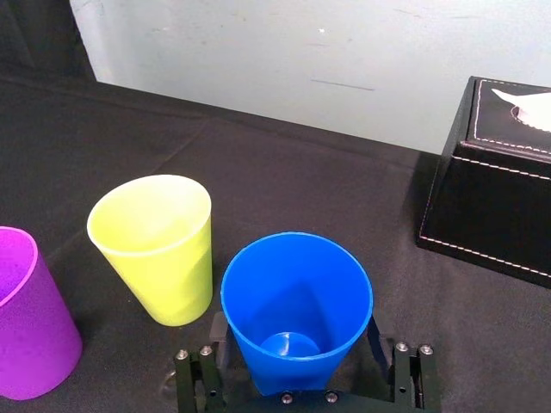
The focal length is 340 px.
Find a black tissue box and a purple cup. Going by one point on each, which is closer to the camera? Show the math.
Black tissue box: pixel (495, 184), depth ≈ 21.2 cm
Purple cup: pixel (21, 319), depth ≈ 14.8 cm
Compare the depths: 14.8 < 21.2
Closer to the camera: purple cup
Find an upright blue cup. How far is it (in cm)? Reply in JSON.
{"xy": [297, 293], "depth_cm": 18.2}
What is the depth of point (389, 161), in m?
0.360
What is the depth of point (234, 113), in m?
0.441
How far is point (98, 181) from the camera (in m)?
0.335
